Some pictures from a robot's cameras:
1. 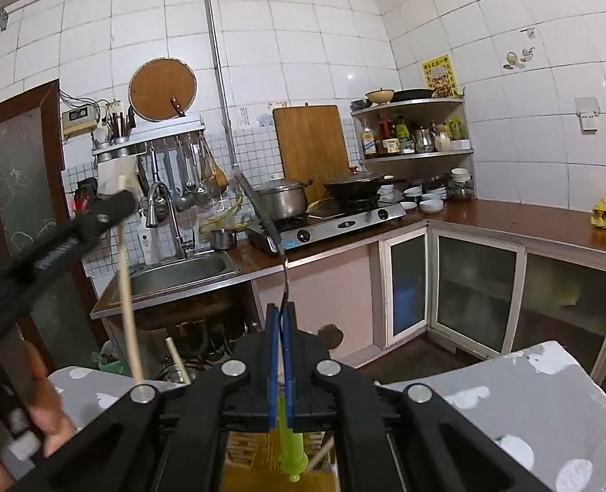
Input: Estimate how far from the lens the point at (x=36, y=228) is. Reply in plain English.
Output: Roughly 42.6 inches.
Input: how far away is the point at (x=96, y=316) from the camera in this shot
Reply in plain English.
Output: About 31.6 inches from the camera.
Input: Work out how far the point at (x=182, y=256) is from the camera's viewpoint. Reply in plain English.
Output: I'd estimate 53.4 inches.
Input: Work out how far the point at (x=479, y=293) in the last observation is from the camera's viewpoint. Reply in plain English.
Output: The camera is 46.0 inches from the point at (x=479, y=293) in the last observation.
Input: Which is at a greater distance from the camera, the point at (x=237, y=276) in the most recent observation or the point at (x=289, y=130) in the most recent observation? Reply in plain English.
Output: Probably the point at (x=289, y=130) in the most recent observation.
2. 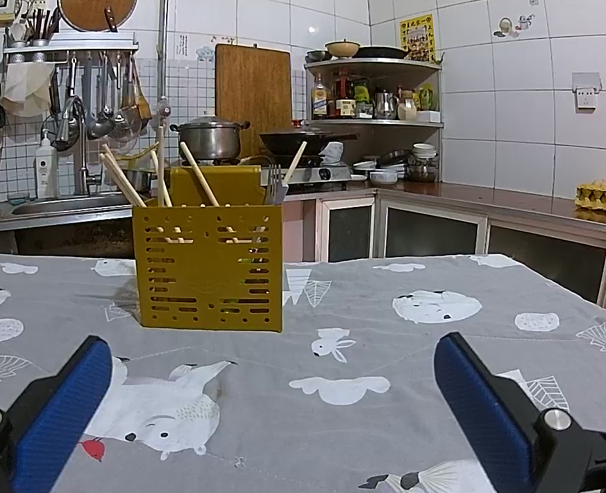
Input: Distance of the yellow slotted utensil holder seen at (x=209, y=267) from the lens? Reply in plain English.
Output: That's 14.8 inches.
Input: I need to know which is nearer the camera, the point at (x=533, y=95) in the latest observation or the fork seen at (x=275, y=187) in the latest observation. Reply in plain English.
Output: the fork seen at (x=275, y=187) in the latest observation
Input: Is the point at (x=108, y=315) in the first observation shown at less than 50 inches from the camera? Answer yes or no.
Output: yes
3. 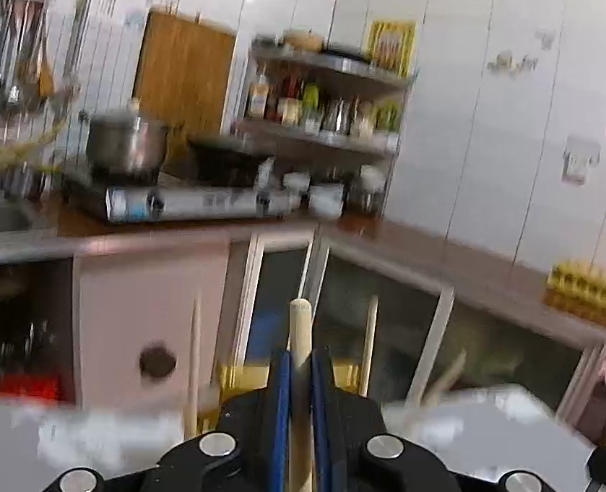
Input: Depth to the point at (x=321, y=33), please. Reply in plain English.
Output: 82.9 inches.
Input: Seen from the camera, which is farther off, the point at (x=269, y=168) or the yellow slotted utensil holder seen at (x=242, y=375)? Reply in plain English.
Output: The point at (x=269, y=168) lies farther out.
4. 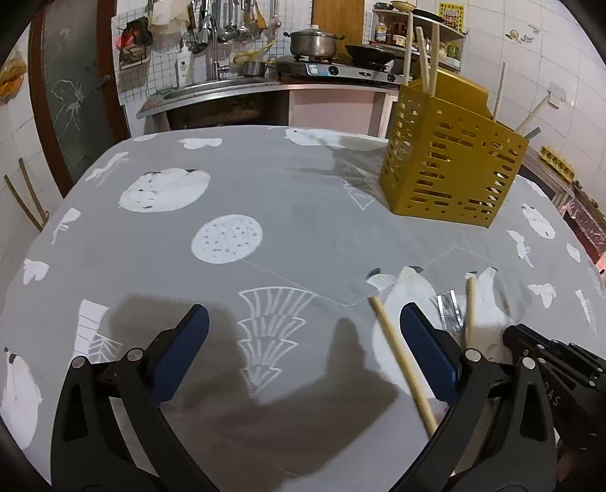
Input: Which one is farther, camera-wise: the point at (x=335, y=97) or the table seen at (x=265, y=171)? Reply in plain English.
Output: The point at (x=335, y=97), it's more distant.
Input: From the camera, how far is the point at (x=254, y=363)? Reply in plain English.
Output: Somewhere near 4.8 inches.
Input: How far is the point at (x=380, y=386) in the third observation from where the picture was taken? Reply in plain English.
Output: It's roughly 59.2 inches from the lens.
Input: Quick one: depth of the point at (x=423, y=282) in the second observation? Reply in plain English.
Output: Looks like 20.3 inches.
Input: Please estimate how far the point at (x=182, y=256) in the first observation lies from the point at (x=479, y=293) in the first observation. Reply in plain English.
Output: I'd say 56.3 inches.
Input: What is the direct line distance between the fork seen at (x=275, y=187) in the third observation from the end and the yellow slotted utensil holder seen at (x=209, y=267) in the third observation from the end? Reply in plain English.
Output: Just about 6.0 inches.
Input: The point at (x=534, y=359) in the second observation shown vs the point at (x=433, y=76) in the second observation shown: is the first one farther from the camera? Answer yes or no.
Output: no
